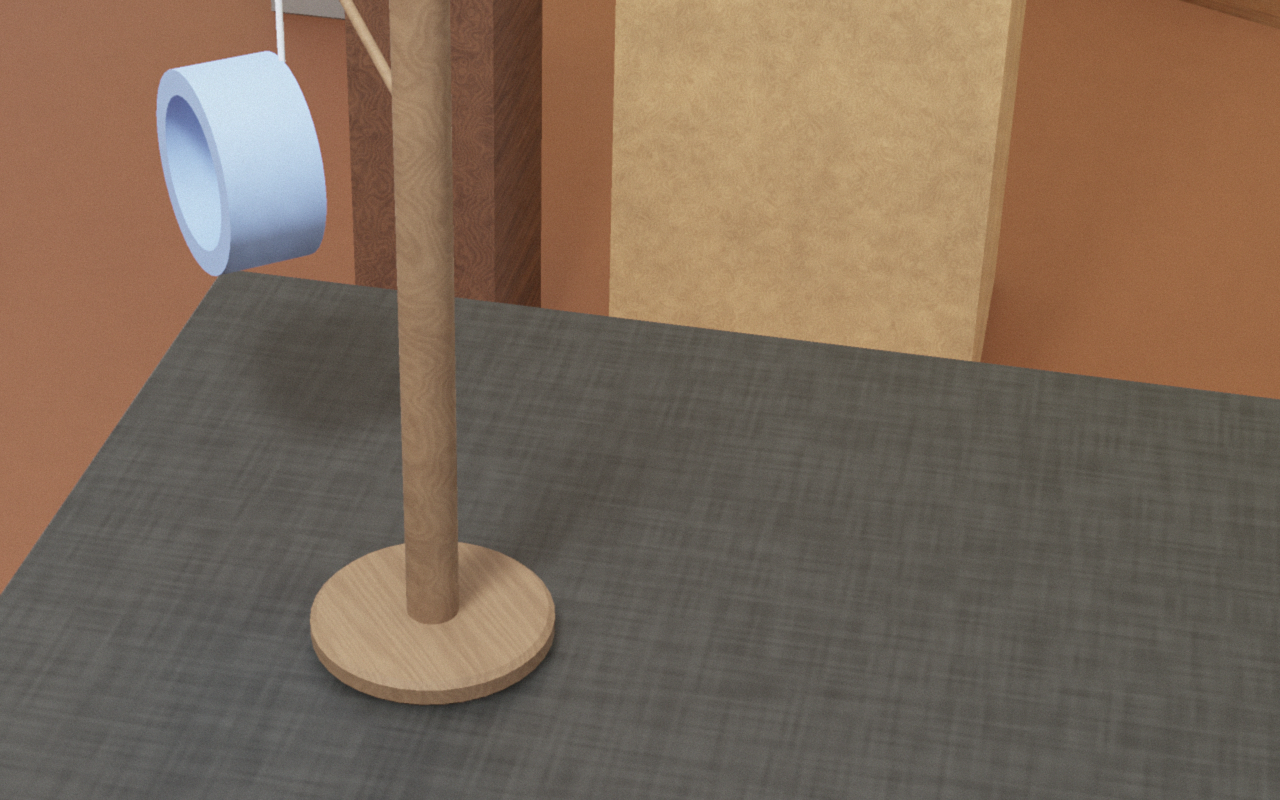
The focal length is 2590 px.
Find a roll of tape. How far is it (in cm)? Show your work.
Position in the image: (247, 162)
Edges: (221, 60), (262, 265)
Apparent size = √((262 − 221)² + (265 − 60)²) = 209 px
True size ≈ 9.8 cm
Distance from the camera = focal length × true size / apparent size = 2590 × 9.8 / 209 = 121.4 cm
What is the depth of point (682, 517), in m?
1.318
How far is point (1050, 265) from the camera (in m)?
2.921
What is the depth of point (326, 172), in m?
3.067
